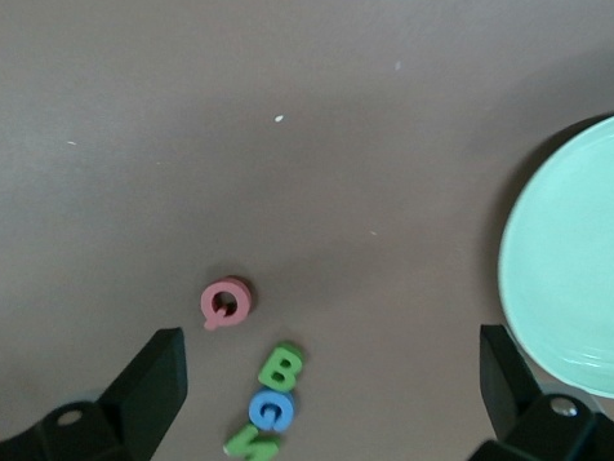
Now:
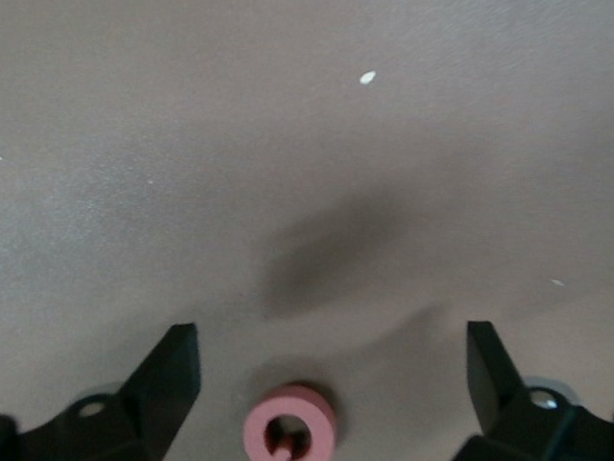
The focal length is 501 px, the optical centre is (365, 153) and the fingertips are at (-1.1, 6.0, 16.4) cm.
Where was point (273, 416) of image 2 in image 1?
[217, 291]
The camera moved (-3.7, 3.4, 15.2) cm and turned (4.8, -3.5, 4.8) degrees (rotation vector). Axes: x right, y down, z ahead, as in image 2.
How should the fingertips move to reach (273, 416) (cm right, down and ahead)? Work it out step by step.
Same point in image 1: (217, 291)
Lens distortion: small
With the camera's turn undone = (217, 291) rotated by (-4.8, 3.5, -4.8) degrees = (260, 346)
Shift in y = 346 - 416 = -70 px
Pixels from centre = 346 - 153 = 193 px
Depth = (focal length * move down - pixels from centre * move ahead) / shift = (501 * 3.4 - 193 * 15.2) / (-70) = (1703.4 - 2933.6) / (-70) = -1230.2 / (-70) = 17.6 cm
Right of the camera = (x - centre x) * depth / focal length = (273 - 365) * 17.6 / 501 = -3.2 cm
Down from the camera = (y - centre y) * depth / focal length = (416 - 153) * 17.6 / 501 = 9.2 cm
Offset = (right, down, depth) - fingertips = (-3.2, 9.2, 17.6) - (-1.1, 6.0, 16.4) = (-2.1, 3.2, 1.2) cm
If I closed now, would that point be between the fingertips? no
